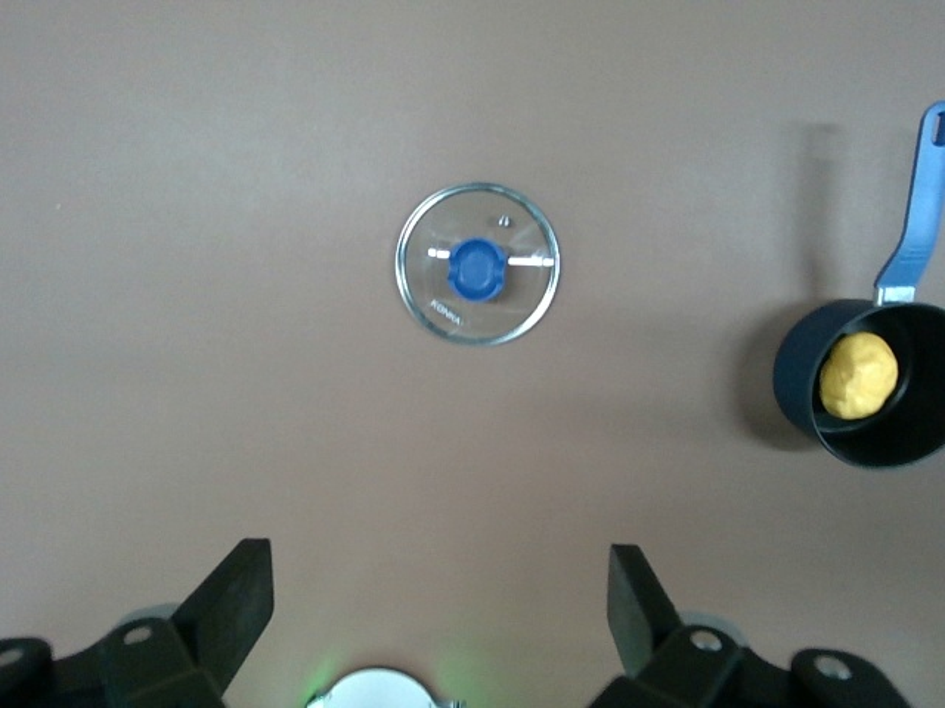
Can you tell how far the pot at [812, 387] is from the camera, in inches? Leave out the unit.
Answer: 22.1
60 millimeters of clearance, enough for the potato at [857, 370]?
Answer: No
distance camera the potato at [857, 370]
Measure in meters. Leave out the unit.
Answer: 0.570
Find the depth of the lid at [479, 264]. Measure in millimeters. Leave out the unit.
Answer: 558
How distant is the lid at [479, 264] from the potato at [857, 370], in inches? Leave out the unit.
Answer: 15.5
